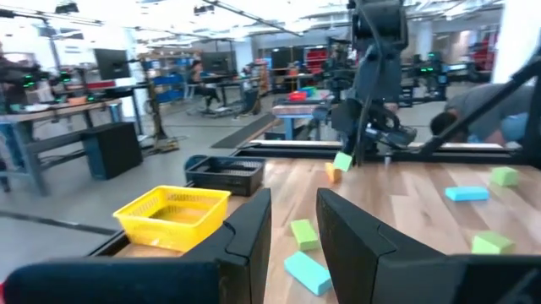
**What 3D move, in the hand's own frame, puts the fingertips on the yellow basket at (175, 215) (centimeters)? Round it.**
left: 19, down: 22, forward: 34

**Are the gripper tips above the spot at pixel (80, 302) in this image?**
Yes.

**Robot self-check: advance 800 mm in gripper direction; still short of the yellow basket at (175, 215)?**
No.

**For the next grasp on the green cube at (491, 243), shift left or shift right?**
right

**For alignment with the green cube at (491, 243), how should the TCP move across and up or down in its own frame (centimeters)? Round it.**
right: 26, down: 17

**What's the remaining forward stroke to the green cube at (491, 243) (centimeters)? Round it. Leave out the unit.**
18

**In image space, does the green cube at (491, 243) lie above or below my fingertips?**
Below.

